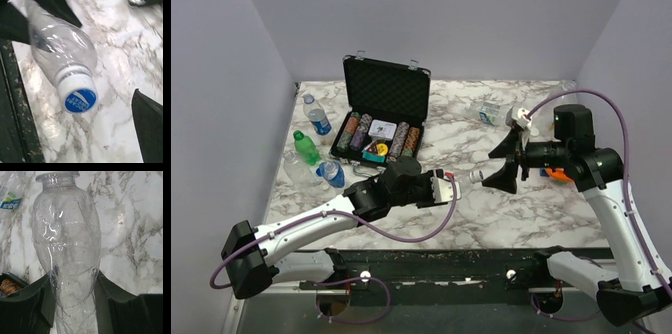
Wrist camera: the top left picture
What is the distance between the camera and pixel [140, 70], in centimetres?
About 45.1 cm from the camera.

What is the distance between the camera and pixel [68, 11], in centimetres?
About 26.4 cm from the camera.

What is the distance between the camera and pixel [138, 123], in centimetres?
About 14.0 cm from the camera.

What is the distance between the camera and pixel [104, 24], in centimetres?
About 48.5 cm from the camera.

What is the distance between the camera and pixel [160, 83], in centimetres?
About 44.0 cm from the camera.

